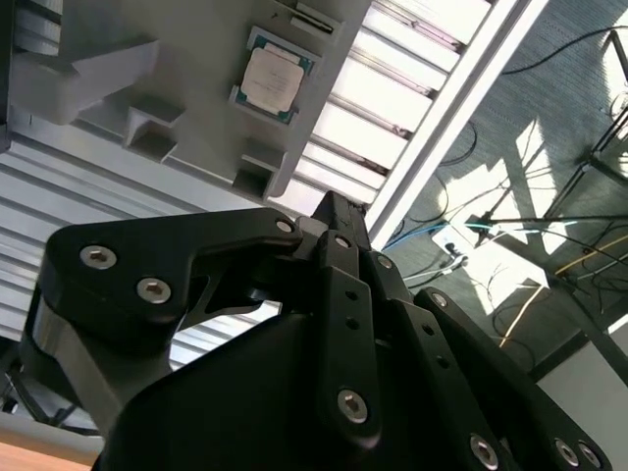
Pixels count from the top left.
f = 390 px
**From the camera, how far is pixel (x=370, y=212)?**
~0.389 m

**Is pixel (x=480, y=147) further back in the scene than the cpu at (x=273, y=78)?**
Yes

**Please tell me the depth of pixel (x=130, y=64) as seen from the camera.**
~0.277 m

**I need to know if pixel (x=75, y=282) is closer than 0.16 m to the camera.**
Yes

